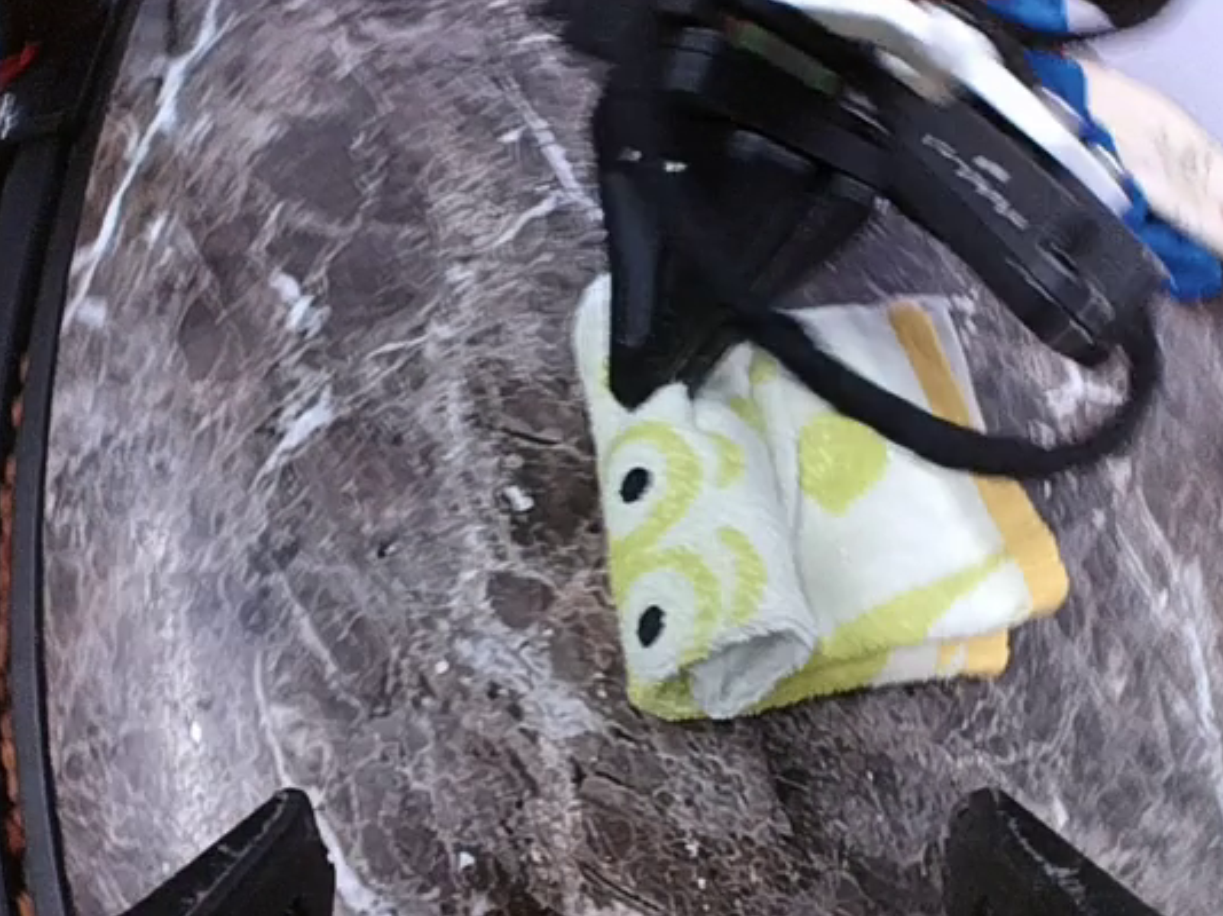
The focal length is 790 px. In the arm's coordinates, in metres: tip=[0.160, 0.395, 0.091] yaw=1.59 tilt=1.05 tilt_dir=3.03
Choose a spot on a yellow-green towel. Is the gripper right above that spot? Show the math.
Yellow-green towel: at (782, 553)
Where the gripper would land: (556, 871)
Gap right in the picture ≈ 0.038 m
Gap up in the picture ≈ 0.062 m
Picture right, in the arm's axes = (cos(yaw), sin(yaw)) = (cos(1.59), sin(1.59)) = (-0.019, 1.000)
Picture up, in the arm's axes = (-sin(yaw), cos(yaw)) = (-1.000, -0.019)
Move = gap right · picture right + gap up · picture up = 0.038 · (-0.019, 1.000) + 0.062 · (-1.000, -0.019) = (-0.063, 0.037) m
Goal = tip + move = (0.160, 0.395) + (-0.063, 0.037) = (0.097, 0.432) m
Length of the move = √((-0.063)² + 0.037²) = 0.073 m
Lined up (within 0.02 m)? 0.073 ≥ 0.02, so no
